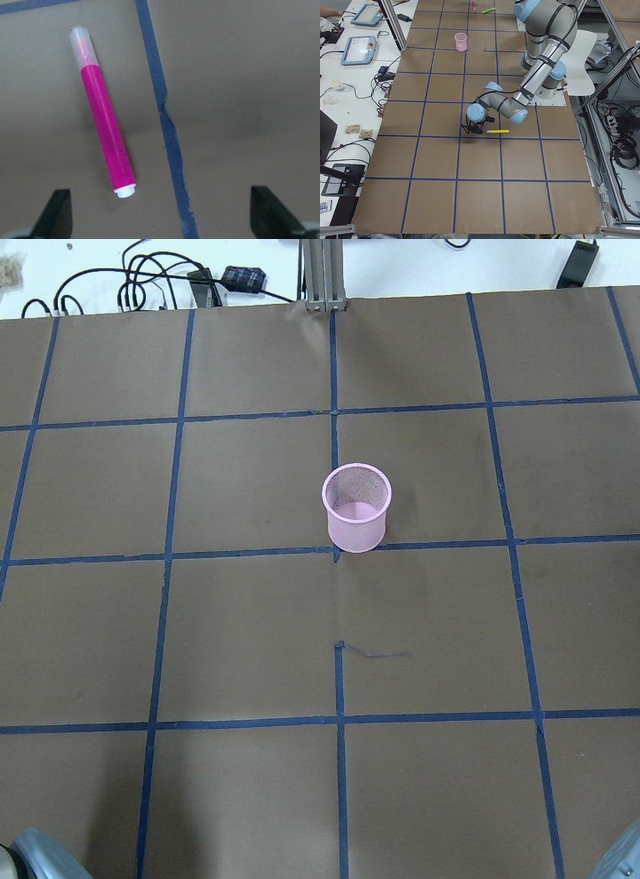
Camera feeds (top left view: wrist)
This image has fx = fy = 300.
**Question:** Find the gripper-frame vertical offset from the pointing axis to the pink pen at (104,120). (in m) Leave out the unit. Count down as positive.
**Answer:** -0.029

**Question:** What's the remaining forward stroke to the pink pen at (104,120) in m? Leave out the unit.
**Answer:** 0.053

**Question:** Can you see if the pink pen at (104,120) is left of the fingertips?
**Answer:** yes

